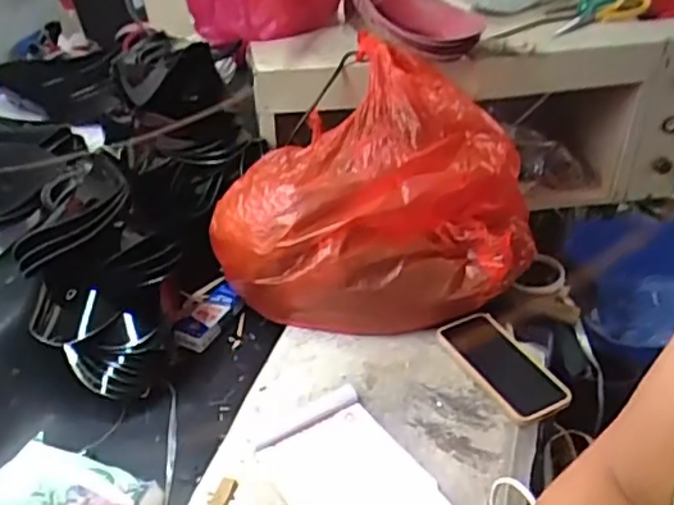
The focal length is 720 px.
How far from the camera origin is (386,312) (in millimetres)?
862

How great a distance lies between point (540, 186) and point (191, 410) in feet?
2.140

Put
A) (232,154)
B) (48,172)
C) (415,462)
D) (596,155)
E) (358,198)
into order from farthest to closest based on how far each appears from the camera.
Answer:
1. (596,155)
2. (48,172)
3. (232,154)
4. (358,198)
5. (415,462)

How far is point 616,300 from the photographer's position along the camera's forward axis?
1.973 meters

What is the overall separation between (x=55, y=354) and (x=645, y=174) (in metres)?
0.900

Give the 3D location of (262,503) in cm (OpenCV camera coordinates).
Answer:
(-7.4, 24.6, 70.5)

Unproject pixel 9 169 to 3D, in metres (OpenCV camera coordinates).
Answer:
(-0.470, -0.119, 1.030)

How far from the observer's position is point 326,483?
2.408 feet

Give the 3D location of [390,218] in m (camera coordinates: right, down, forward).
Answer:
(0.063, -0.040, 0.845)

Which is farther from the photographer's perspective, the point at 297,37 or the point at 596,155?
the point at 596,155

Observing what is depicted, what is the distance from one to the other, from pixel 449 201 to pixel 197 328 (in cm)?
35.2

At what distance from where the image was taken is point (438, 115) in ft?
2.904

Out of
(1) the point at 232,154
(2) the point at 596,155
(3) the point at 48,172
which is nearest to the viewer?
(1) the point at 232,154

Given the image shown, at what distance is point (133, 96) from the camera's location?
1108 mm

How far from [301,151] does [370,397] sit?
1.003 feet

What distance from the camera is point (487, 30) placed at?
1010mm

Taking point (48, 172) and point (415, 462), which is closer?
point (415, 462)

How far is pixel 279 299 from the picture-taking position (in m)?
0.867

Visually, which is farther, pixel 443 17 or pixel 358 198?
pixel 443 17

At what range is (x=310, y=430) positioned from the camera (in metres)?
0.765

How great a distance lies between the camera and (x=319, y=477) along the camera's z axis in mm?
738

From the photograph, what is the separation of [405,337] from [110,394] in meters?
0.353

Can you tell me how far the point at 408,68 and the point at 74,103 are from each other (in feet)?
2.218
